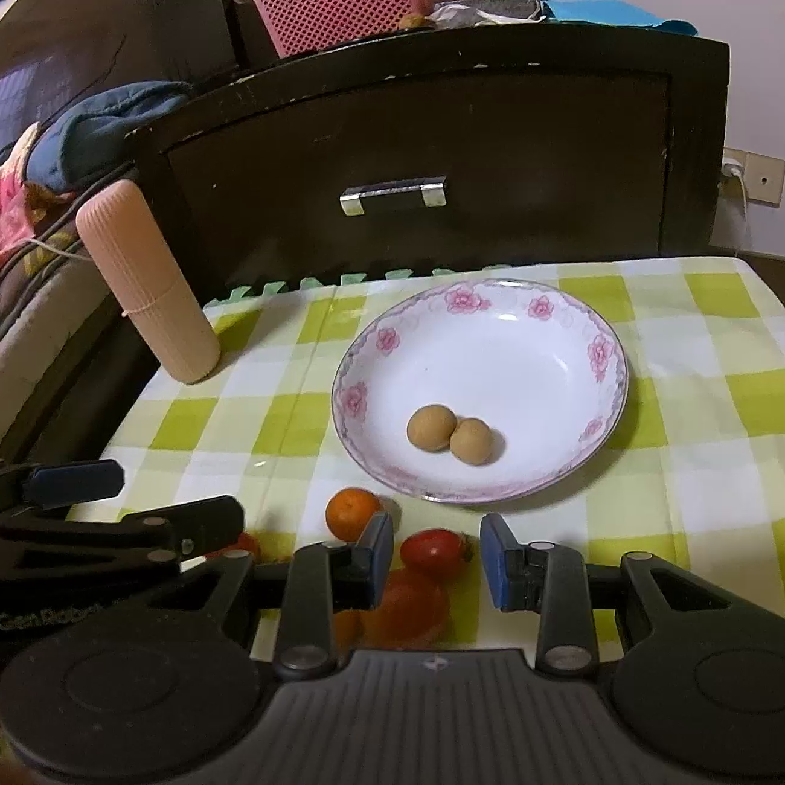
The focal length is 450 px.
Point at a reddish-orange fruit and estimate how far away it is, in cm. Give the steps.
Location: (352, 508)
Edges: (332, 533), (367, 490)
Size in pixels = sqrt((367 - 332)**2 + (533 - 490)**2) = 55 px
Actual size ~ 3.1 cm
Depth = focal length * actual size / size in pixels = 450 * 3.1 / 55 = 25.4 cm
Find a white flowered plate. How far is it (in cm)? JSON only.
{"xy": [523, 358], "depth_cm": 30.4}
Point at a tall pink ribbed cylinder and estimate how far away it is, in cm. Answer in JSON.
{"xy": [117, 227], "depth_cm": 23.9}
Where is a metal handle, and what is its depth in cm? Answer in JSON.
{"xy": [422, 192], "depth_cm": 32.8}
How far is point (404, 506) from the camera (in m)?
0.260
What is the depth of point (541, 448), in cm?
25.6
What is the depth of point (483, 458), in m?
0.250
